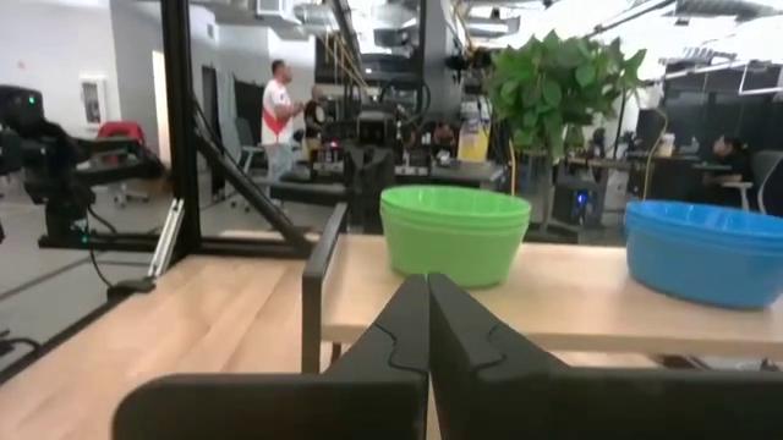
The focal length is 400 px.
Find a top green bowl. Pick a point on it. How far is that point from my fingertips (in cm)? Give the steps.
Where the fingertips would meet: pixel (426, 289), depth ~ 10.9 cm
Top green bowl: pixel (458, 203), depth ~ 37.6 cm
Ahead = object depth - fingertip depth = 37.6 - 10.9 = 26.7 cm
Right of the fingertips ~ 5.6 cm
Down from the fingertips ~ -3.6 cm
Straight-line distance = sqrt(ahead**2 + right**2 + down**2) = sqrt(26.7**2 + 5.6**2 + (-3.6)**2) = 27.5 cm
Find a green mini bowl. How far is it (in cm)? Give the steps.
Position in the image: (466, 254)
Edge pixels: (387, 245), (514, 257)
Size in the image = sqrt((514 - 387)**2 + (257 - 245)**2) = 128 px
Real size ~ 9.5 cm
Depth = focal length * real size / size in the image = 400 * 9.5 / 128 = 29.7 cm
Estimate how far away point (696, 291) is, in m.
0.287
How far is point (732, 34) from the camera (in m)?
4.318
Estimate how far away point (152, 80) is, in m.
4.873
